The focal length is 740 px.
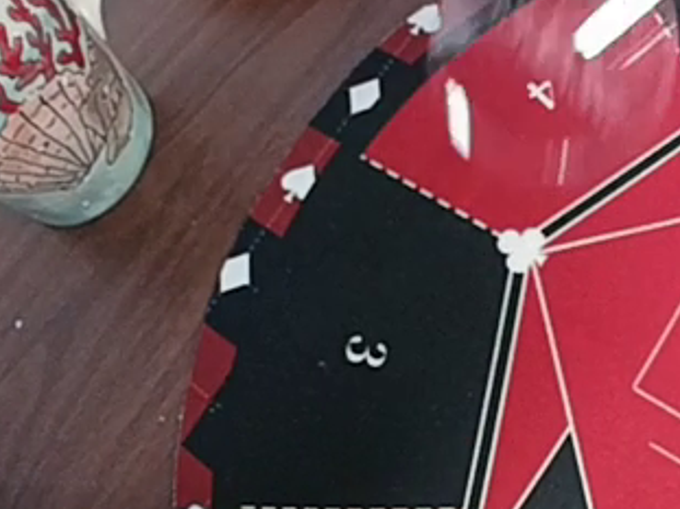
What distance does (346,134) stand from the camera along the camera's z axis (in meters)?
0.28

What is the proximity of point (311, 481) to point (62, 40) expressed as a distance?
0.568 feet

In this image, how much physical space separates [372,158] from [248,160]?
52 mm

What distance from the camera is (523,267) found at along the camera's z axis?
242mm

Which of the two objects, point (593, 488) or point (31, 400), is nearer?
point (593, 488)

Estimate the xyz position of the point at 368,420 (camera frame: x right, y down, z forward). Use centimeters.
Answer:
(0.9, 5.5, 24.1)

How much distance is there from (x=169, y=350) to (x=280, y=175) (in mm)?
79

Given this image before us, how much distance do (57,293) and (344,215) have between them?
129 millimetres

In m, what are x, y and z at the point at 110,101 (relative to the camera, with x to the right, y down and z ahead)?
(-0.089, -0.058, 0.272)

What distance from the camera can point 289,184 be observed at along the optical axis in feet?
0.91

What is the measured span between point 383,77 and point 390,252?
7.2 cm

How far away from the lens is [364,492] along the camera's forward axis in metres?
0.23

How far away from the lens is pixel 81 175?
0.27m

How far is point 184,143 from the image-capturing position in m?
0.30

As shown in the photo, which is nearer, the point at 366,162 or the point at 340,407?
the point at 340,407

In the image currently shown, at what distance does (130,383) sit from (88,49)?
4.96 inches

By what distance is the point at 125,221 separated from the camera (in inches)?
11.77

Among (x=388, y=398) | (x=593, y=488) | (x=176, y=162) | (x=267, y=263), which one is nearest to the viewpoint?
(x=593, y=488)

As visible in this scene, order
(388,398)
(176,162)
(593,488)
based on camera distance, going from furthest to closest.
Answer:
(176,162), (388,398), (593,488)

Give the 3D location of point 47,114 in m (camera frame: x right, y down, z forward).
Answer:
(-0.103, -0.048, 0.240)

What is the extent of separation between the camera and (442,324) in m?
0.24

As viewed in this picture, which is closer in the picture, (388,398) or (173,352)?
(388,398)

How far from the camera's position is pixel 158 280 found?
0.28m
